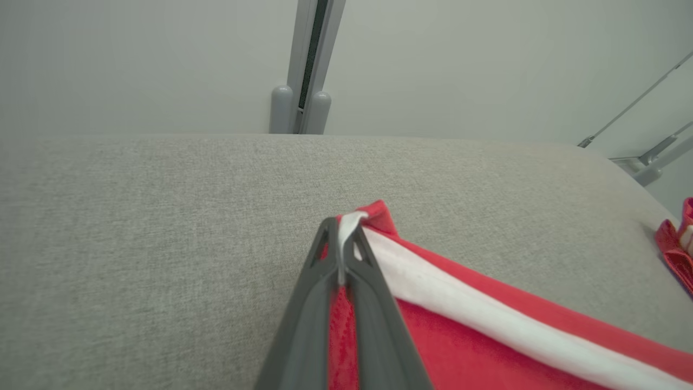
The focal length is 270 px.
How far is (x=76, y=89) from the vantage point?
381 millimetres

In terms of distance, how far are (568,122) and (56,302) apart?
3.799 ft

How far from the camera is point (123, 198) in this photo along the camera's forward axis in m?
0.15

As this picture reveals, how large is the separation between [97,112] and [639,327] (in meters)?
0.74

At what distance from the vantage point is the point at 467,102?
2.148 feet

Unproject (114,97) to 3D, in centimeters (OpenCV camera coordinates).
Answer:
(-38.0, -17.9, 41.2)

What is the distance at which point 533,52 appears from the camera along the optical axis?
1.913ft

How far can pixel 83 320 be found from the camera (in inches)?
4.11

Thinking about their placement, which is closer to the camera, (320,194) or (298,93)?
(320,194)

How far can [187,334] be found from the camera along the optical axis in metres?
0.11

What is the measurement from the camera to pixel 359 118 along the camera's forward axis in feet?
1.98

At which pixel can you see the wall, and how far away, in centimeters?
[136,65], 38.7 centimeters

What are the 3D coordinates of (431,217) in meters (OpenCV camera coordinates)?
(0.064, 0.008, 0.202)

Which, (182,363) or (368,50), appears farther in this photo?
(368,50)

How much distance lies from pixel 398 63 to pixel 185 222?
0.51 metres

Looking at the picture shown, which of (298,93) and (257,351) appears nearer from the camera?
(257,351)

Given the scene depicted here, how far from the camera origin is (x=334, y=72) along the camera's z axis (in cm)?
49.8

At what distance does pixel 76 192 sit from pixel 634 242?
1.639 ft
